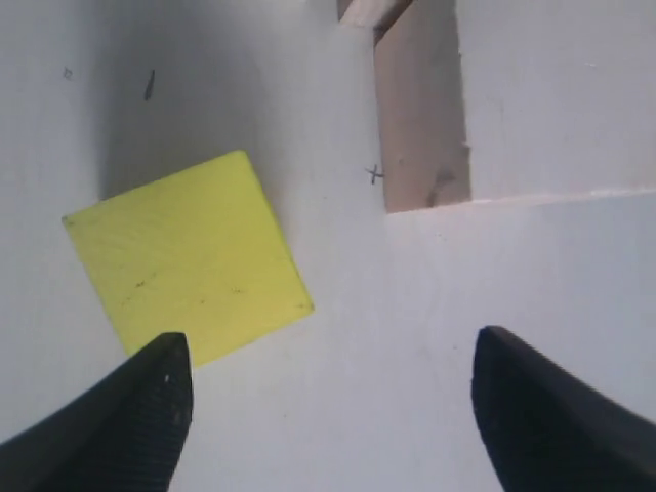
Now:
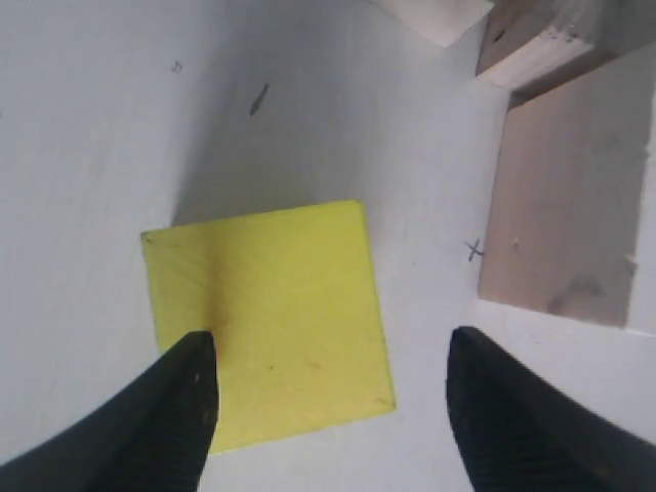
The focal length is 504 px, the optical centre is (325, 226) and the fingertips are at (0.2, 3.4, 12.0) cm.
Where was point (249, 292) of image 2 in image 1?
[167, 245]
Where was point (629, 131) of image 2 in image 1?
[446, 40]
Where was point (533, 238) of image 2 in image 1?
[409, 150]
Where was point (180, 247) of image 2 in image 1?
[98, 222]
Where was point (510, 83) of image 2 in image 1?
[369, 20]
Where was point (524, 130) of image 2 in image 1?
[388, 60]
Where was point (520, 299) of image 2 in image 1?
[412, 203]
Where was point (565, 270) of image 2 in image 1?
[431, 168]
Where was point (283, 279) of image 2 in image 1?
[193, 228]
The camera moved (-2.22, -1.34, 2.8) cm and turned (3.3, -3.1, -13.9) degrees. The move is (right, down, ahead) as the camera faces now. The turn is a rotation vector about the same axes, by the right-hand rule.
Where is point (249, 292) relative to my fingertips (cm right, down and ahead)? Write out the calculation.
Match in image 1: (167, 245)
Lens distortion: small
Without the rotation = (167, 245) rotated by (-3.3, 3.1, 13.9) degrees = (193, 239)
Shift in x = 193 - 249 = -56 px
Pixels from centre = 193 - 325 = -132 px
Depth = (focal length × move right - pixels from centre × move ahead) / shift = (504 × (-2.22) - (-132) × 2.8) / (-56) = (-1118.88 - (-369.6)) / (-56) = -749.28 / (-56) = 13.4 cm
Right of the camera = (x - centre x) × depth / focal length = (249 - 325) × 13.4 / 504 = -2.0 cm
Down from the camera = (y - centre y) × depth / focal length = (292 - 226) × 13.4 / 504 = 1.8 cm
From the fingertips = (right, down, depth) - fingertips = (-2.0, 1.8, 13.4) - (0.2, 3.4, 12.0) = (-2.2, -1.6, 1.4) cm
Between the fingers? no
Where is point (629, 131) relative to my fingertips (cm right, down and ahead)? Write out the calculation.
Match in image 1: (446, 40)
Lens distortion: small
Without the rotation = (446, 40) rotated by (-3.3, 3.1, 13.9) degrees = (510, 107)
Shift in x = 510 - 629 = -119 px
Pixels from centre = 510 - 325 = 185 px
Depth = (focal length × move right - pixels from centre × move ahead) / shift = (504 × (-2.22) - 185 × 2.8) / (-119) = (-1118.88 - 518) / (-119) = -1636.88 / (-119) = 13.8 cm
Right of the camera = (x - centre x) × depth / focal length = (629 - 325) × 13.8 / 504 = 8.3 cm
Down from the camera = (y - centre y) × depth / focal length = (131 - 226) × 13.8 / 504 = -2.6 cm
From the fingertips = (right, down, depth) - fingertips = (8.3, -2.6, 13.8) - (0.2, 3.4, 12.0) = (8.1, -6.0, 1.8) cm
Between the fingers? no
